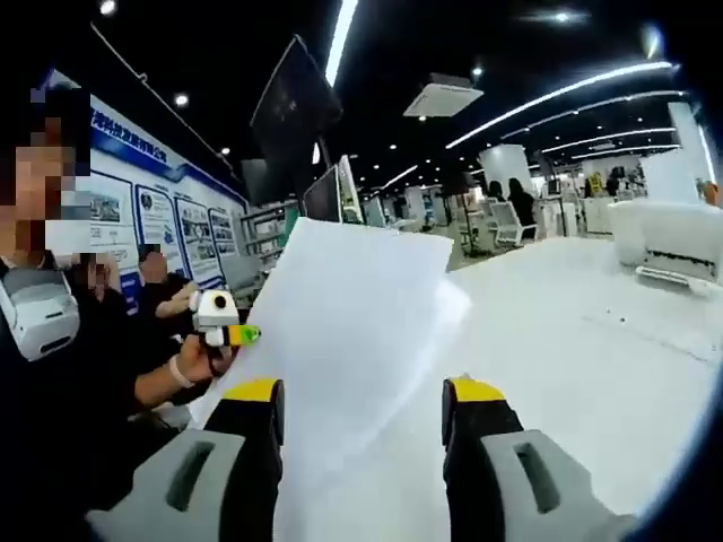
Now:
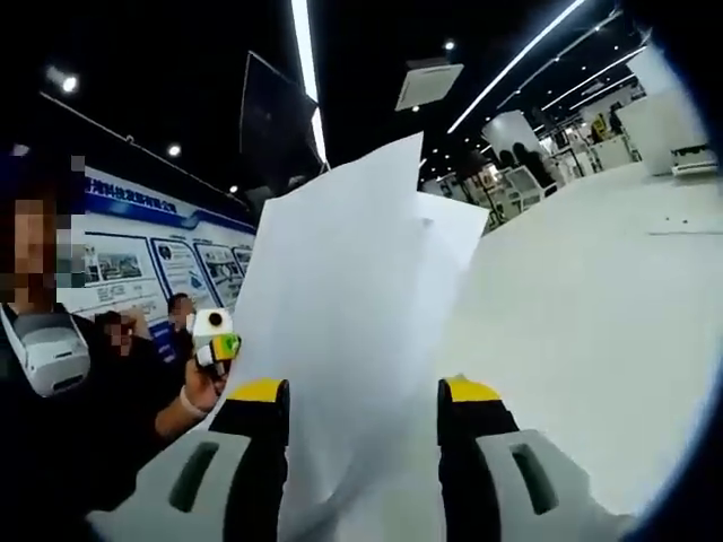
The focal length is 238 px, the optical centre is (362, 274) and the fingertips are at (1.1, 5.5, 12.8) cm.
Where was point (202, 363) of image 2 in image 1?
[211, 342]
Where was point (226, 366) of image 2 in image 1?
[234, 350]
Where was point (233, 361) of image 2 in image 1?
[242, 347]
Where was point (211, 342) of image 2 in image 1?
[226, 328]
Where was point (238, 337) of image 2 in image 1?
[259, 331]
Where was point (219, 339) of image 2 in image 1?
[238, 328]
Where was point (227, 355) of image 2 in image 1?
[243, 342]
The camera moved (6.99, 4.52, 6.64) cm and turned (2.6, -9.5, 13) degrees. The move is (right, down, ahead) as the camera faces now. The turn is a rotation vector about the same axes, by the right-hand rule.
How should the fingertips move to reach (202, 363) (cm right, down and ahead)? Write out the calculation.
In image 1: (211, 342)
Lens distortion: too large to triangulate
Depth ≈ 23.4 cm
Right of the camera ≈ -20.0 cm
Down from the camera ≈ 11.2 cm
From the fingertips = (right, down, depth) − fingertips = (-20.0, 11.2, 23.4) − (1.1, 5.5, 12.8) = (-21.1, 5.7, 10.6) cm
If I closed now, would that point be between the fingertips? no
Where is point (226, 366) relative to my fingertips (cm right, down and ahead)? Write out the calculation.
In image 1: (234, 350)
Lens distortion: too large to triangulate
Depth ≈ 26.9 cm
Right of the camera ≈ -18.6 cm
Down from the camera ≈ 12.6 cm
From the fingertips = (right, down, depth) − fingertips = (-18.6, 12.6, 26.9) − (1.1, 5.5, 12.8) = (-19.7, 7.1, 14.1) cm
If I closed now, would that point be between the fingertips? no
